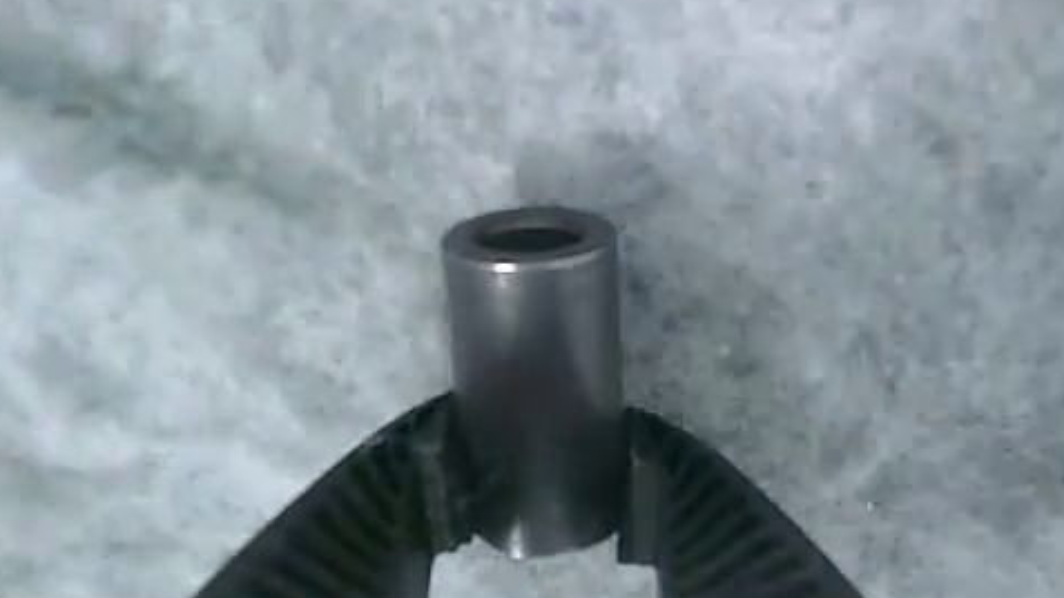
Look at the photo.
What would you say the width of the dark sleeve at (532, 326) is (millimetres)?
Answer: Side to side, the width of the dark sleeve at (532, 326) is about 18 millimetres.
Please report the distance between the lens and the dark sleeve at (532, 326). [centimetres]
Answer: Along the camera's viewing axis, the dark sleeve at (532, 326) is 10.1 centimetres out.
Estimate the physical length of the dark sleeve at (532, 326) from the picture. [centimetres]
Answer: The actual length of the dark sleeve at (532, 326) is close to 3.8 centimetres.
